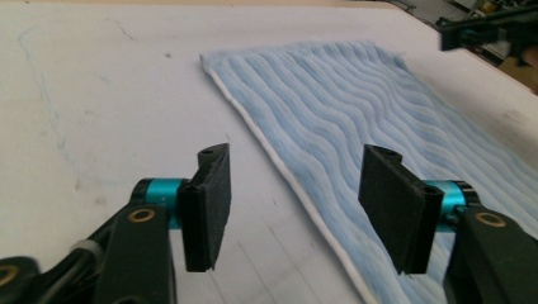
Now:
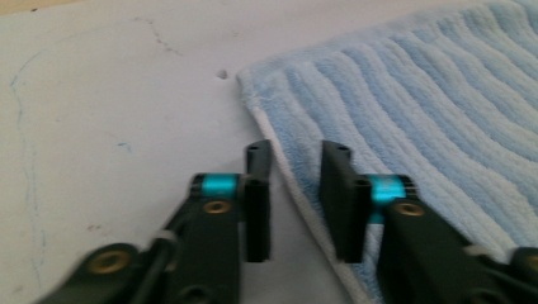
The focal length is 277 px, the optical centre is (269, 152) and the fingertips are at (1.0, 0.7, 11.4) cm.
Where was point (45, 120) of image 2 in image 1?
[47, 62]
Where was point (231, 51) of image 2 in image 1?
[173, 45]
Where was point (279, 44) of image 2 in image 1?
[204, 46]
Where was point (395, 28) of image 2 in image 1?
[287, 47]
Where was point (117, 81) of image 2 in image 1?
[96, 49]
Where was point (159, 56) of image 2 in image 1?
[124, 40]
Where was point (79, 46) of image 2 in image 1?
[66, 27]
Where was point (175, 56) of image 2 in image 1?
[135, 42]
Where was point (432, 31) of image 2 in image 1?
[307, 52]
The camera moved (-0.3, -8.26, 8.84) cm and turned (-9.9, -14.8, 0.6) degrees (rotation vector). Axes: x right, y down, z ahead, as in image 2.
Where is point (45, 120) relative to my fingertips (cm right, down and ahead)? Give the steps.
Match in image 1: (47, 62)
Lens distortion: small
Without the rotation = (47, 62) rotated by (9.9, 14.8, -0.6) degrees = (135, 26)
Disparity in y = 26 - 120 = -94 px
Pixels from centre = 26 - 152 = -126 px
Depth = (focal length * move down - pixels from centre * move ahead) / disparity = (277 * (-8.26) - (-126) * 8.84) / (-94) = (-2288.02 - (-1113.84)) / (-94) = -1174.18 / (-94) = 12.5 cm
Right of the camera = (x - centre x) * depth / focal length = (45 - 269) * 12.5 / 277 = -10.1 cm
Down from the camera = (y - centre y) * depth / focal length = (120 - 152) * 12.5 / 277 = -1.4 cm
Offset = (right, down, depth) - fingertips = (-10.1, -1.4, 12.5) - (1.0, 0.7, 11.4) = (-11.1, -2.1, 1.1) cm
Between the fingers? no
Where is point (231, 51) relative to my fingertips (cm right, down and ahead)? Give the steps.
Match in image 1: (173, 45)
Lens distortion: small
Without the rotation = (173, 45) rotated by (9.9, 14.8, -0.6) degrees = (242, -6)
Disparity in y = -6 - 51 = -57 px
Pixels from centre = -6 - 152 = -158 px
Depth = (focal length * move down - pixels from centre * move ahead) / disparity = (277 * (-8.26) - (-158) * 8.84) / (-57) = (-2288.02 - (-1396.72)) / (-57) = -891.3 / (-57) = 15.6 cm
Right of the camera = (x - centre x) * depth / focal length = (231 - 269) * 15.6 / 277 = -2.1 cm
Down from the camera = (y - centre y) * depth / focal length = (51 - 152) * 15.6 / 277 = -5.7 cm
Offset = (right, down, depth) - fingertips = (-2.1, -5.7, 15.6) - (1.0, 0.7, 11.4) = (-3.1, -6.4, 4.2) cm
Between the fingers? no
